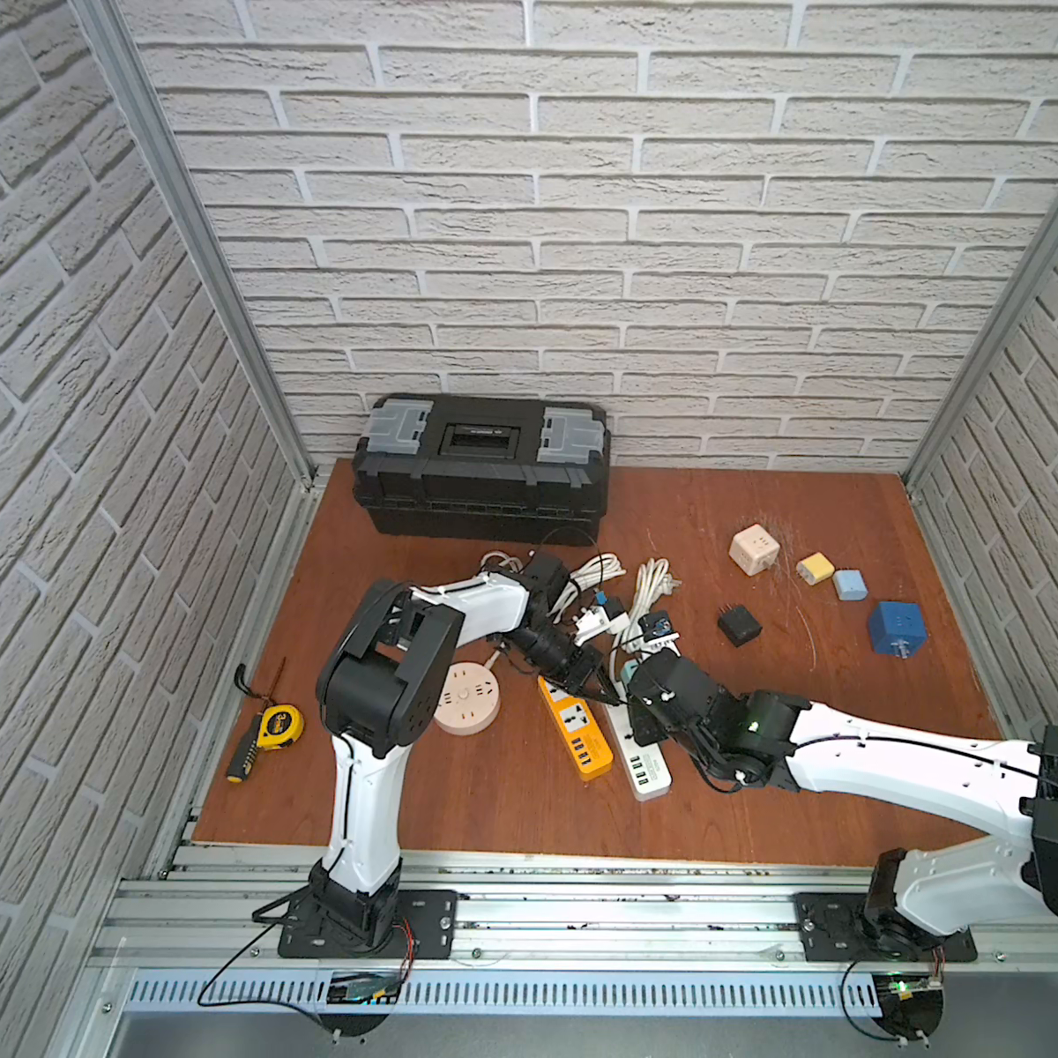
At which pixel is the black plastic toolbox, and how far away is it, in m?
(474, 470), 1.000 m
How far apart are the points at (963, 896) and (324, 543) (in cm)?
101.8
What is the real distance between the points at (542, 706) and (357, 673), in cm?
42.2
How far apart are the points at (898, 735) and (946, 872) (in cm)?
18.1
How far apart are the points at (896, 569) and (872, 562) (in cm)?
4.0
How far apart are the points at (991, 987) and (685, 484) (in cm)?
83.2
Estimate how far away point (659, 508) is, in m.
1.180
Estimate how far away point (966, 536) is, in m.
1.120
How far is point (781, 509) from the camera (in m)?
1.189
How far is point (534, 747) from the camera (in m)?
0.901
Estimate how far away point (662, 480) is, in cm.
123.1
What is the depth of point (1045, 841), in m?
0.416
